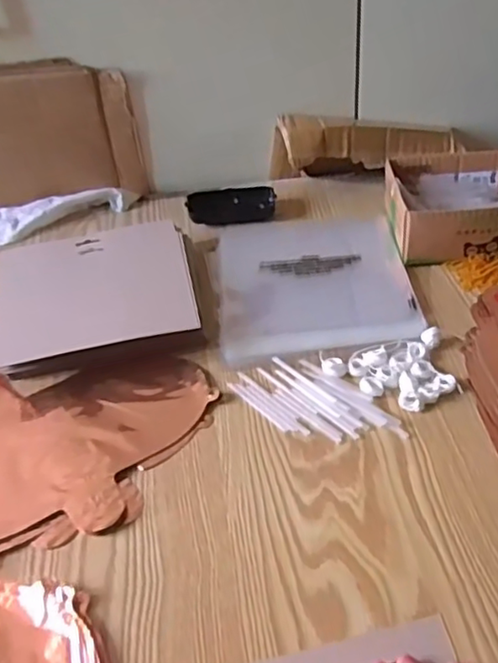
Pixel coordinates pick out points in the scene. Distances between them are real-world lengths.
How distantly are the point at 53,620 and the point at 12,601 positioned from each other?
3.9 cm

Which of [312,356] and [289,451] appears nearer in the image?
[289,451]

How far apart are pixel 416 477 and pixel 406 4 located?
58.4 centimetres

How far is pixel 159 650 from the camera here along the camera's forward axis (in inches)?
16.71

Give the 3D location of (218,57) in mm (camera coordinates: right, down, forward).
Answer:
(-49, -455, 1032)

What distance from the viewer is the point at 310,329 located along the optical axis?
63.2 cm

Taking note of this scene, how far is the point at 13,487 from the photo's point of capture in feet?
1.735

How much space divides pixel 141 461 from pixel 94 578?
0.102 m

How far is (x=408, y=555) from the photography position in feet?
1.482

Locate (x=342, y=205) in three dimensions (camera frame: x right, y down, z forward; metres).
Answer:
(0.122, -0.165, 0.796)

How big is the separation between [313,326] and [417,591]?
284 millimetres

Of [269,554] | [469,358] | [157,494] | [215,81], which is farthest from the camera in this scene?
[215,81]

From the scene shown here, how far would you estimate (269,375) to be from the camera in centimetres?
59.1

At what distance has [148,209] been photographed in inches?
32.46

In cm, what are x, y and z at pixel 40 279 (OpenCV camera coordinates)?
(-22.0, -5.6, 67.5)

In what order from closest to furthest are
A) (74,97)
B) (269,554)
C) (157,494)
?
(269,554)
(157,494)
(74,97)

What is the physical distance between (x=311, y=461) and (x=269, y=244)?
12.08 inches

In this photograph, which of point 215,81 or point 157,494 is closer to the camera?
point 157,494

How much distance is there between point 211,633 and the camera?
0.429m

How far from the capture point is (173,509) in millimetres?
500

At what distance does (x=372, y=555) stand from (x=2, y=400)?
1.209 feet

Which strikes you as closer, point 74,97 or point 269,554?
point 269,554

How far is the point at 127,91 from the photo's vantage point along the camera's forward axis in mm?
765
